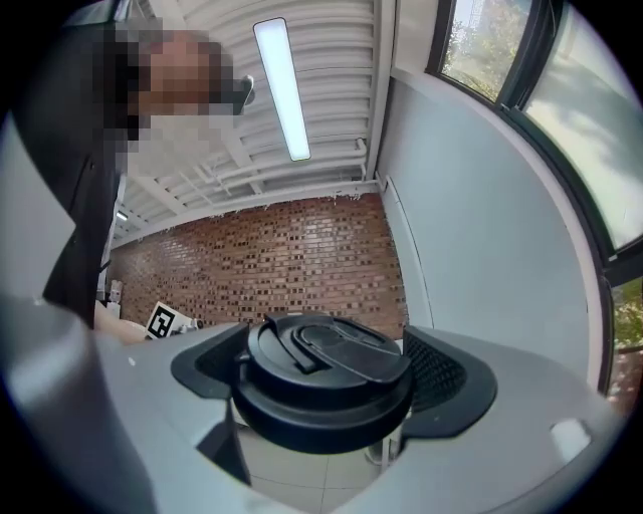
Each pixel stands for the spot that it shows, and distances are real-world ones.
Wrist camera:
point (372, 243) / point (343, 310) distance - 0.77 meters
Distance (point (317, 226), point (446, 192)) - 1.31 meters
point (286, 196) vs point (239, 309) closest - Point (239, 309)
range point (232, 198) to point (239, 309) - 1.73 meters
